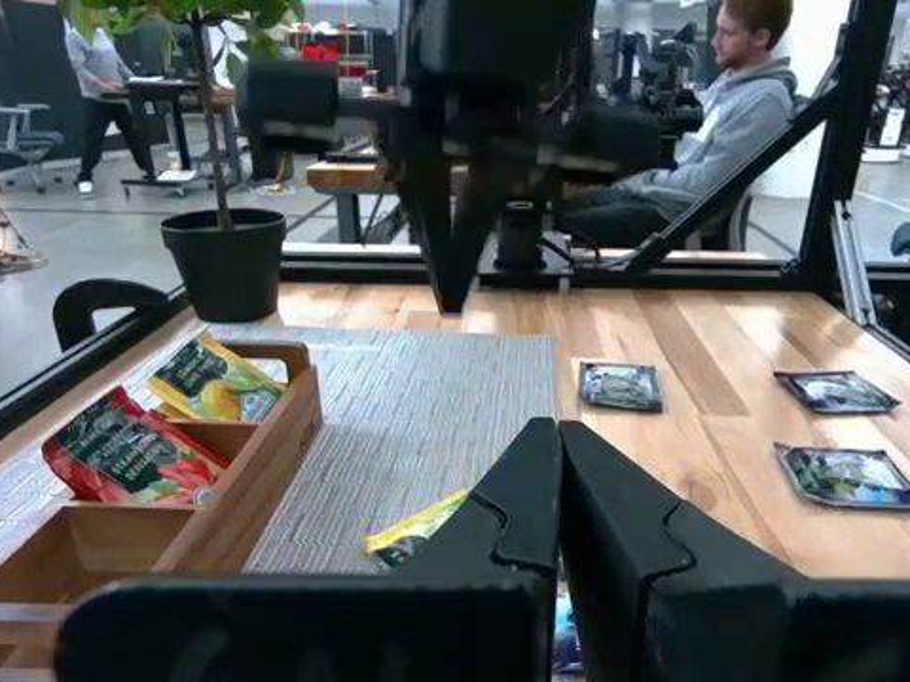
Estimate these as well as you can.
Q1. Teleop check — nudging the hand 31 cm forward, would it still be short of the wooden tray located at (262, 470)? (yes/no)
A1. No.

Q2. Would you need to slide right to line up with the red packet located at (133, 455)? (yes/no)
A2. No.

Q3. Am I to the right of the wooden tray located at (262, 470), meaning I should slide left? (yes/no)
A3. Yes.

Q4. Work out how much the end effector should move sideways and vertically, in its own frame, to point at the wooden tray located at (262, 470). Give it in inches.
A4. Shift 6 in to the left and 5 in down.

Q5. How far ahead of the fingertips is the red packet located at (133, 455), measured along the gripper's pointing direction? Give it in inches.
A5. Something like 7 in.

